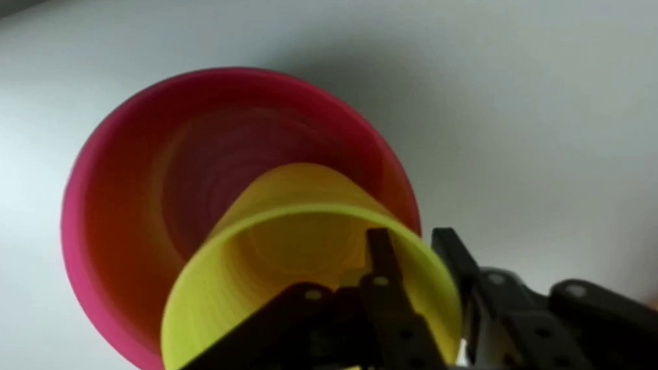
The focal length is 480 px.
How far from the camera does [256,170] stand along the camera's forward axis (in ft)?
0.660

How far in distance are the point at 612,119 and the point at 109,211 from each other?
7.99 inches

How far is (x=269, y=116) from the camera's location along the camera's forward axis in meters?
0.194

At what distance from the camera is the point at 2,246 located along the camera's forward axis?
0.215 metres

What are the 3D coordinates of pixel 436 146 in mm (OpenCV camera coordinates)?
(45, -16, 200)

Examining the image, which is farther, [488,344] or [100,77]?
[100,77]

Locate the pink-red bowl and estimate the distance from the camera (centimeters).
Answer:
(127, 203), 18.7 centimeters

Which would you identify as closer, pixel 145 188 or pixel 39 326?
pixel 145 188

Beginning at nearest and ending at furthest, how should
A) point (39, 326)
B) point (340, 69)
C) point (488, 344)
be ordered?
1. point (488, 344)
2. point (340, 69)
3. point (39, 326)

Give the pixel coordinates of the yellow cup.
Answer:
[231,287]

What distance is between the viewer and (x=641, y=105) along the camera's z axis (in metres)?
0.194

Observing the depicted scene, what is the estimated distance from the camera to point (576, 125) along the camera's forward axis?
0.197 meters

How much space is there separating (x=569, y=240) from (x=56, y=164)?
22.7 centimetres

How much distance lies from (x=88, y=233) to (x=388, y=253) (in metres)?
0.108

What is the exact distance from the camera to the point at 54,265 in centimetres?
21.8

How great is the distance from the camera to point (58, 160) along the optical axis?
0.203m

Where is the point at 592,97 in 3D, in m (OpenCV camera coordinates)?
(0.106, -0.035, 0.194)

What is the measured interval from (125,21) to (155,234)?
0.282ft

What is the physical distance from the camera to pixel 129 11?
186 mm
